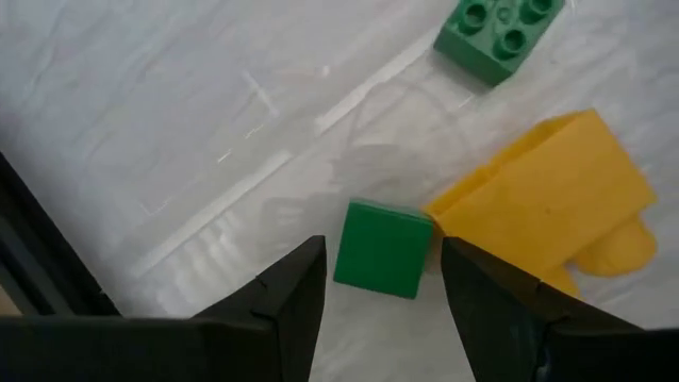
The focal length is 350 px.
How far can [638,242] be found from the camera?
0.369ft

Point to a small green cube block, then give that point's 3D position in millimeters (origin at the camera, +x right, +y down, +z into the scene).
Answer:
(384, 250), at (16, 21, 119)

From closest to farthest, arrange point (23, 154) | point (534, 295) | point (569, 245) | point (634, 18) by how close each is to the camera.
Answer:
point (534, 295) → point (569, 245) → point (634, 18) → point (23, 154)

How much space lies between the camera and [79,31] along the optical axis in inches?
6.27

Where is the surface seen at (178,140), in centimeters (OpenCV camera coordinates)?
(-7.4, -2.3, 15.8)

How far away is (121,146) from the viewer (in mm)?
160

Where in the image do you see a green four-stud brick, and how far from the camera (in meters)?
(497, 31), 0.123 meters

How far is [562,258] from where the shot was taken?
0.351 feet

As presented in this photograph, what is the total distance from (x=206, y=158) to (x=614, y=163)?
0.514 feet

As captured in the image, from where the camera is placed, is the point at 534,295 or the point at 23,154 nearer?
the point at 534,295

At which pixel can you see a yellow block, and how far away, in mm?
[552,201], 109 mm

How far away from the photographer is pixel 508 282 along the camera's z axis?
0.236ft

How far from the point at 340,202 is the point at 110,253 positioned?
0.112 metres

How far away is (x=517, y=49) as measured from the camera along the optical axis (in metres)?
0.122

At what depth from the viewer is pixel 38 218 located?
0.159 meters

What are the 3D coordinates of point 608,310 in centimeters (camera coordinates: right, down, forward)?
(11.6, 5.1, 14.5)

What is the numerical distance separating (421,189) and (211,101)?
0.334 ft

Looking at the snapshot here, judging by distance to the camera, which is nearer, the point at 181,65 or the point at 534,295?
the point at 534,295

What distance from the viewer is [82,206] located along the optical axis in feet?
0.534

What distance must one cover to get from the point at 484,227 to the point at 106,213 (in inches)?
6.49
